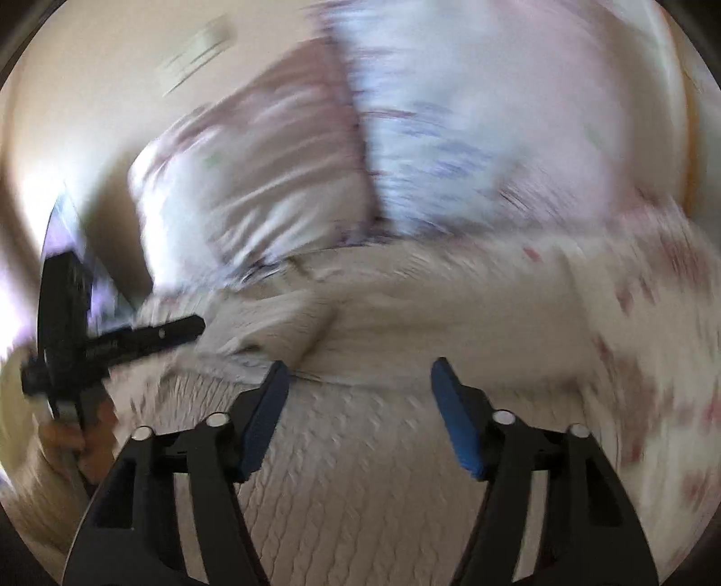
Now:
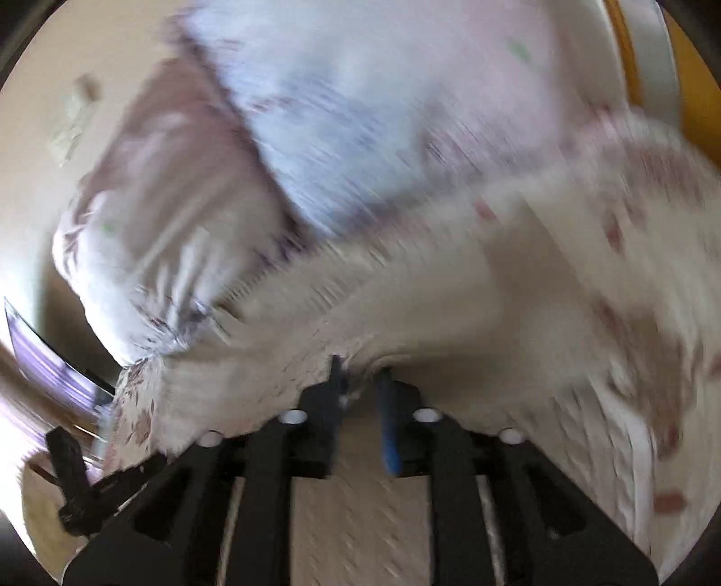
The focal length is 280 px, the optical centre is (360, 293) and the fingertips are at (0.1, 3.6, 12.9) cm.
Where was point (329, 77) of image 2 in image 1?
[445, 109]
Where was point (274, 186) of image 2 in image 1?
[372, 181]
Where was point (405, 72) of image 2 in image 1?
[504, 129]
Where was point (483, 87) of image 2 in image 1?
[558, 160]
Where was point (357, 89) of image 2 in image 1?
[465, 127]
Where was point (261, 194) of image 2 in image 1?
[360, 182]
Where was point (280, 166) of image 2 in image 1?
[383, 166]
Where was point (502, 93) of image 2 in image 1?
[571, 169]
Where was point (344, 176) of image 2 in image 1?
[433, 192]
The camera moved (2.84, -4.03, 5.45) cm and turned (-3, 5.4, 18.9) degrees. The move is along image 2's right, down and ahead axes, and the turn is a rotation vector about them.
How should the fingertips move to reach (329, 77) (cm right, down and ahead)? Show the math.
Match in image 1: (445, 109)
Lens distortion: too large to triangulate
Estimated depth ≈ 19.7 cm
Right of the camera ≈ -2.8 cm
Down from the camera ≈ -19.7 cm
From the fingertips = (right, down, depth) − fingertips = (-2.8, -19.7, 19.7) − (0.1, 3.6, 12.9) = (-2.9, -23.3, 6.8) cm
Would the fingertips close on that exact spot? no
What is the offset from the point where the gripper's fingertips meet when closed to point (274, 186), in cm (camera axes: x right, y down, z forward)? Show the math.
Match in image 1: (372, 181)
Lens distortion: too large to triangulate
Estimated depth ≈ 29.5 cm
Right of the camera ≈ -9.9 cm
Down from the camera ≈ -12.3 cm
From the fingertips = (right, down, depth) − fingertips = (-9.9, -12.3, 29.5) − (0.1, 3.6, 12.9) = (-10.0, -15.9, 16.6) cm
Would the fingertips close on that exact spot? no
